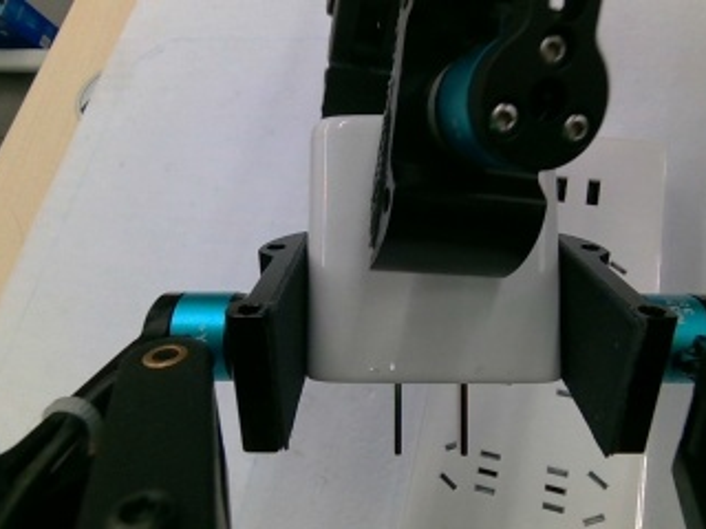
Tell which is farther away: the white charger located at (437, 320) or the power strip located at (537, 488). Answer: The power strip.
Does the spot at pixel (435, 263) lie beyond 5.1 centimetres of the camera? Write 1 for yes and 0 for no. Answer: 1
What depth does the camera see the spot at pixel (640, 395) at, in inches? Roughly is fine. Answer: 3 inches.
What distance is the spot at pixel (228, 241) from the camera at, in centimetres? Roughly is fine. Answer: 29 centimetres.
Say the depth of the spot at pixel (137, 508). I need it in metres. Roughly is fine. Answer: 0.05 metres.
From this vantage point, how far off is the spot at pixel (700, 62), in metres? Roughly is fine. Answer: 0.25 metres.
